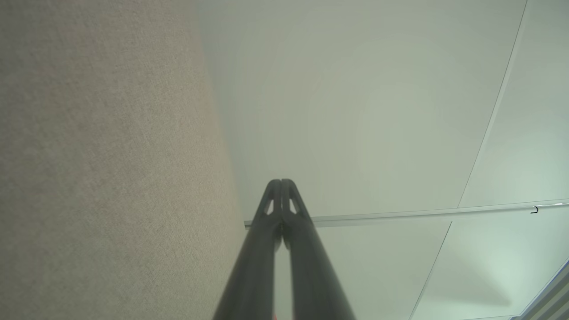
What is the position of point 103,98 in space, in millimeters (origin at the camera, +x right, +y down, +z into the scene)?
(-137, -55, 159)

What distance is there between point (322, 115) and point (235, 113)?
11.76 inches

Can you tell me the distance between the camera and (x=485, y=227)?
3.015 feet

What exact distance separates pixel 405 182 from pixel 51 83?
98.9cm

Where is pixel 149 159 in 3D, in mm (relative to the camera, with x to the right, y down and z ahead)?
(-130, -10, 205)

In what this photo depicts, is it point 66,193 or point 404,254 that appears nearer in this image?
point 66,193

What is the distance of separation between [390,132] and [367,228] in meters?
0.456

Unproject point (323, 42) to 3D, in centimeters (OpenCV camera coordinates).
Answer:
(11.6, -38.5, 64.3)

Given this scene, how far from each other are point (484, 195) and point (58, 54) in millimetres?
1183

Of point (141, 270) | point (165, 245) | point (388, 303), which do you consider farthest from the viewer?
point (388, 303)

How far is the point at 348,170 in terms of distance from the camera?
86.5cm

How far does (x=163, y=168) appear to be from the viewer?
22.8cm

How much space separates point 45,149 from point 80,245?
0.214 feet

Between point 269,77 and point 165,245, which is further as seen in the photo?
point 269,77

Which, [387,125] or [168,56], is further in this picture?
[387,125]

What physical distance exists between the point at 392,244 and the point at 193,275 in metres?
1.020

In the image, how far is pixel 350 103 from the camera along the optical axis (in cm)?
73.5

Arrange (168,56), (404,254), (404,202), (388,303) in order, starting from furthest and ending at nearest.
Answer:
(388,303)
(404,254)
(404,202)
(168,56)

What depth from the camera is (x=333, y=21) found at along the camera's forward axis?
0.603 m

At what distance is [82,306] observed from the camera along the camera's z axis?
0.137 meters

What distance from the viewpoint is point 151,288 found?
0.199m

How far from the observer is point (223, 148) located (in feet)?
1.443

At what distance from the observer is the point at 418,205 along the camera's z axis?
3.046ft
